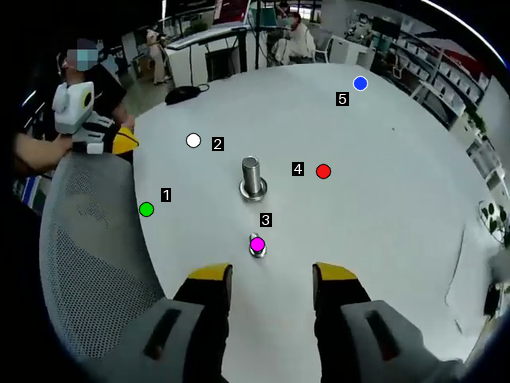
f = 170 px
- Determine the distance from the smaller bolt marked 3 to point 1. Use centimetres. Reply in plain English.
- Looks like 18.9 centimetres.
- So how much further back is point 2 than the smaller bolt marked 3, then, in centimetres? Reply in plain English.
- 11.5 centimetres more distance.
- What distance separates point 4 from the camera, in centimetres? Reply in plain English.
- Roughly 25.9 centimetres from the viewpoint.
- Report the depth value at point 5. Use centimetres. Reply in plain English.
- I'd estimate 51.0 centimetres.
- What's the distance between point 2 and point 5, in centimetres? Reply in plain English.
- I get 68.1 centimetres.
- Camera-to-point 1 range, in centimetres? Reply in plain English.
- Looks like 22.4 centimetres.
